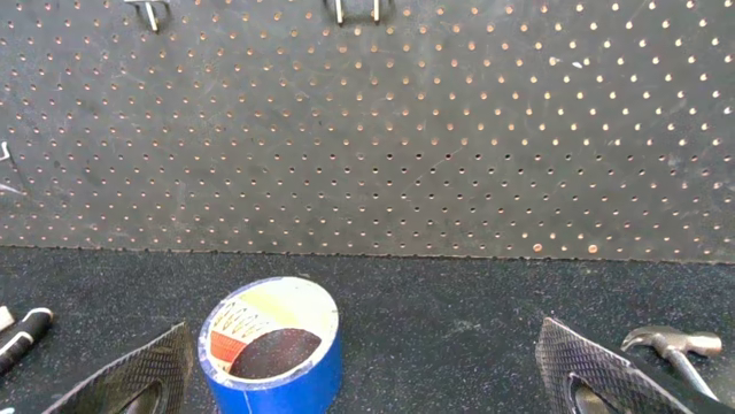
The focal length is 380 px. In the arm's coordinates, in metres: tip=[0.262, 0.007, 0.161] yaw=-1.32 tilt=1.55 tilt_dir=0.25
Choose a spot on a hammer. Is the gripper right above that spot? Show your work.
Hammer: at (672, 343)
Spot straight below the gripper: below the image
Gap right in the image ≈ 0.208 m
Gap up in the image ≈ 0.112 m
Image right, in the arm's axes = (cos(yaw), sin(yaw)) = (cos(-1.32), sin(-1.32)) = (0.248, -0.969)
Image up, in the arm's axes = (-sin(yaw), cos(yaw)) = (0.969, 0.248)
Move = gap right · image right + gap up · image up = 0.208 · (0.248, -0.969) + 0.112 · (0.969, 0.248) = (0.160, -0.174) m
New position = tip + move = (0.262, 0.007) + (0.160, -0.174) = (0.422, -0.167) m
Length of the move = √(0.160² + (-0.174)²) = 0.236 m
Lined up (within 0.02 m)? 0.236 ≥ 0.02, so no
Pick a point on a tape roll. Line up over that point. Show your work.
Tape roll: at (269, 337)
Spot straight below the gripper: below the image
Gap right in the image ≈ -0.082 m
Gap up in the image ≈ 0.135 m
Image right, in the arm's axes = (cos(yaw), sin(yaw)) = (cos(-1.32), sin(-1.32)) = (0.248, -0.969)
Image up, in the arm's axes = (-sin(yaw), cos(yaw)) = (0.969, 0.248)
Move = gap right · image right + gap up · image up = -0.082 · (0.248, -0.969) + 0.135 · (0.969, 0.248) = (0.110, 0.113) m
New position = tip + move = (0.262, 0.007) + (0.110, 0.113) = (0.372, 0.120) m
Length of the move = √(0.110² + 0.113²) = 0.158 m
Lined up before moving (within 0.02 m)? 0.158 ≥ 0.02, so no
